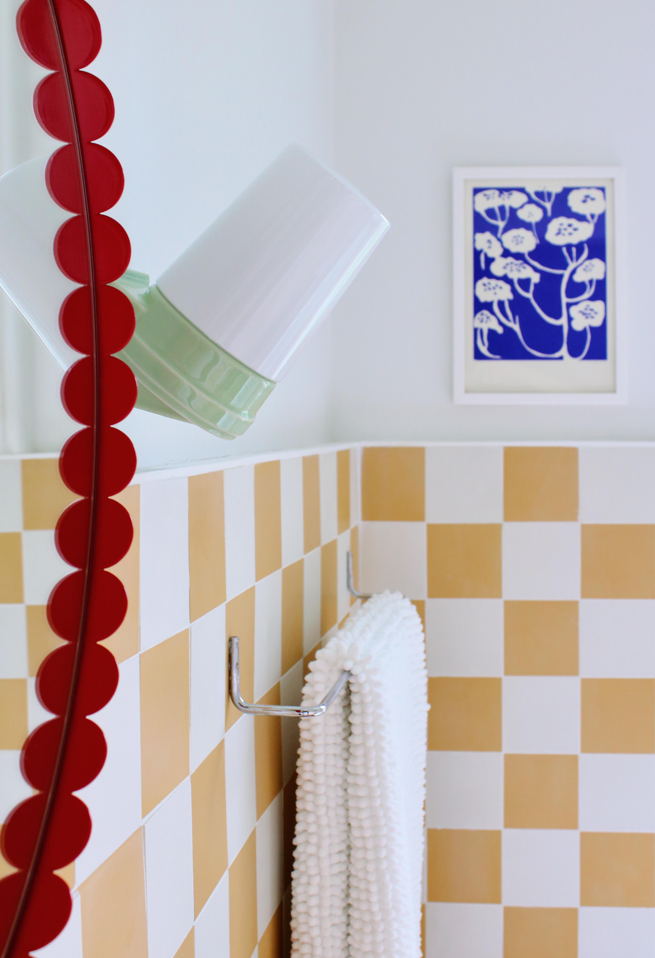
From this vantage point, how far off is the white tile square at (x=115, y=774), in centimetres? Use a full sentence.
The z-distance from the camera to the white tile square at (x=115, y=774) is 62.4 cm.

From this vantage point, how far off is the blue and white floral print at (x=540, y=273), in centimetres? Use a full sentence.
The z-distance from the camera to the blue and white floral print at (x=540, y=273) is 131.6 cm.

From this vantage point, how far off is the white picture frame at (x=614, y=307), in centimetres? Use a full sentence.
The z-distance from the camera to the white picture frame at (x=614, y=307) is 131.5 cm.

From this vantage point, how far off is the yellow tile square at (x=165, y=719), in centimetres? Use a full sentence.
The z-distance from the camera to the yellow tile square at (x=165, y=719) is 67.7 cm.

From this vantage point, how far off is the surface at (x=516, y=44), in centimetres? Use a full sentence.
The z-distance from the camera to the surface at (x=516, y=44) is 132.2 cm.

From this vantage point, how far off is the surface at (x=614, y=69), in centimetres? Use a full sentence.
The z-distance from the camera to the surface at (x=614, y=69) is 131.3 cm.

